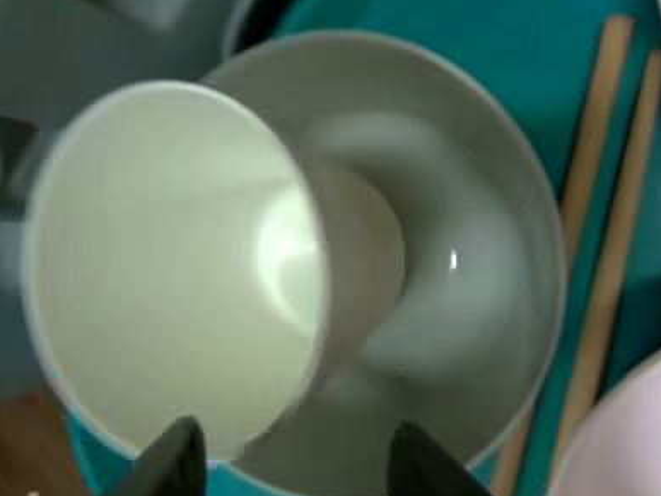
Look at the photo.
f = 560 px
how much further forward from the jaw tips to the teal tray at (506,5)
10.3 cm ahead.
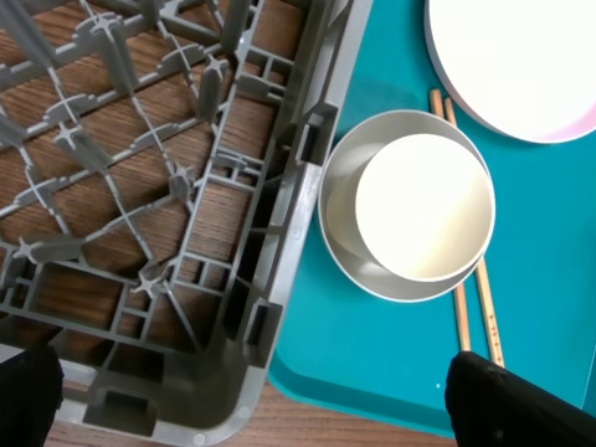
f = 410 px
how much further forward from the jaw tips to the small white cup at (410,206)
12.1 cm ahead.
